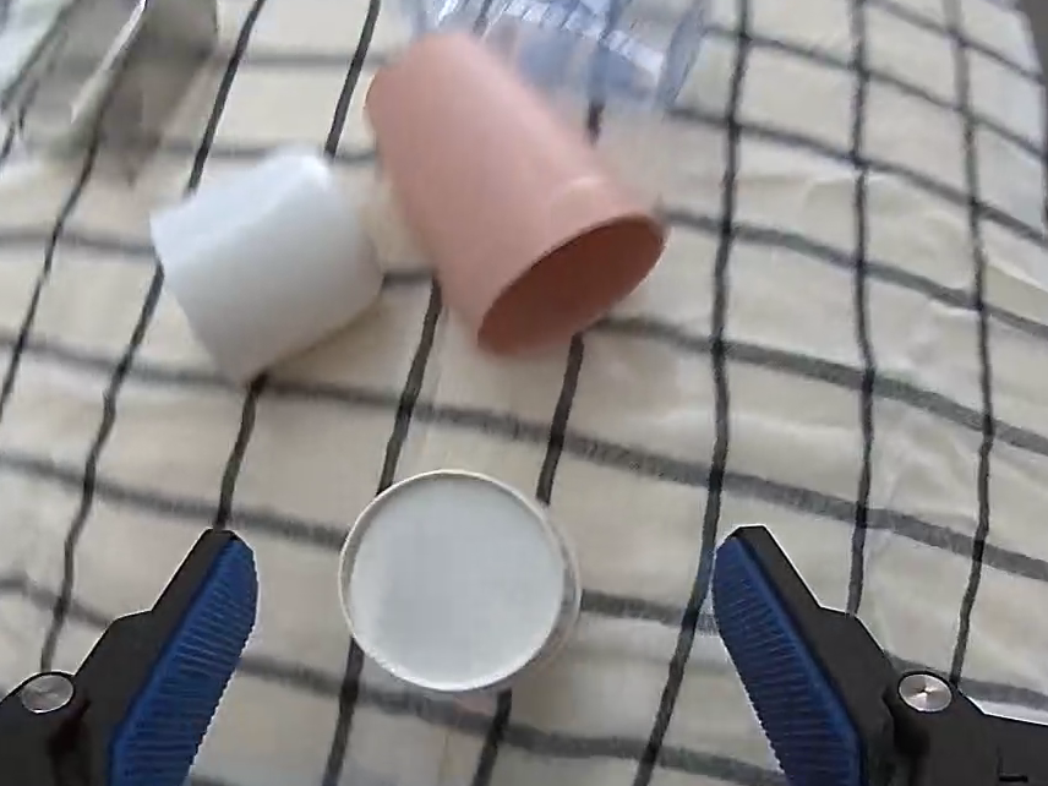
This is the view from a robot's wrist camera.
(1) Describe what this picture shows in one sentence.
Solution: A gripper with blue-padded jaws is over a cream cloth with dark checked lines, on which lie a pink cup on its side, a white object tipped over and a round white-topped object, with some clear plastic at the top.
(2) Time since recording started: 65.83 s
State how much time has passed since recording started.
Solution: 65.83 s have passed since recording started.
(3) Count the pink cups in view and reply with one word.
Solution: One
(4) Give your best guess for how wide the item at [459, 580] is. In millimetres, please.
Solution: 54 mm
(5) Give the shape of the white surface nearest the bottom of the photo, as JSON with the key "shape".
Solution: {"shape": "round"}
